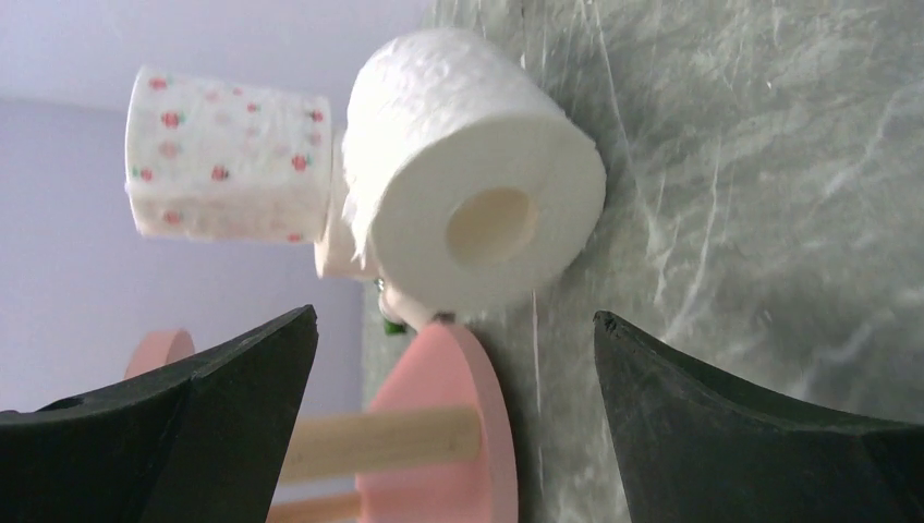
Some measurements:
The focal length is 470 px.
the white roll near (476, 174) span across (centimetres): 9.2
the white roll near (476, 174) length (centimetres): 13.3
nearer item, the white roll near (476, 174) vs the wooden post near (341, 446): white roll
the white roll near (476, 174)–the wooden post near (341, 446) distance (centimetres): 14.5
